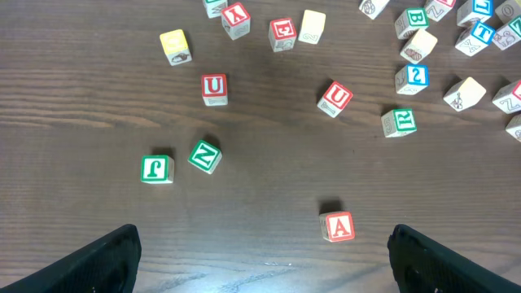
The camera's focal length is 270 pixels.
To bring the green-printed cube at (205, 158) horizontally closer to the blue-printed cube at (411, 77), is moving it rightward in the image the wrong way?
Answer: No
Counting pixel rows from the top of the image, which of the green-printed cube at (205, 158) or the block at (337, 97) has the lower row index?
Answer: The block
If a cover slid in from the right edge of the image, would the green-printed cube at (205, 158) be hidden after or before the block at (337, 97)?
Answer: After
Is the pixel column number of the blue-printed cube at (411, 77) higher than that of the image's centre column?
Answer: Yes
